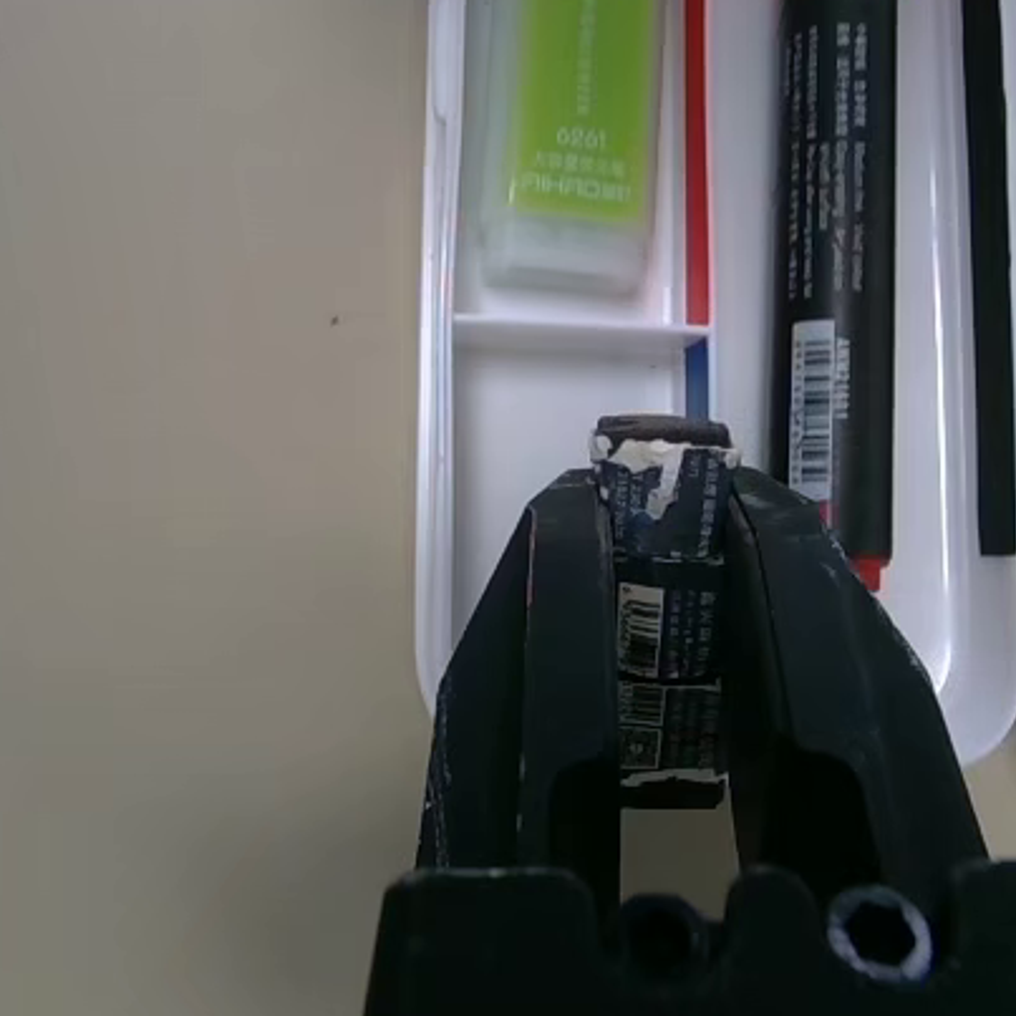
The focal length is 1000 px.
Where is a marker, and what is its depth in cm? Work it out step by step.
Position in the image: (835, 119)
Opposite edges: (774, 216), (892, 216)
Size in pixels = 892 - 774 = 118 px
Real size ≈ 1.7 cm
Distance from the camera = focal length * real size / size in pixels = 1000 * 1.7 / 118 = 14.4 cm
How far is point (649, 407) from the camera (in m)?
0.147
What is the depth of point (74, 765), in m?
0.130
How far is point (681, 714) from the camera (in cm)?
10.8
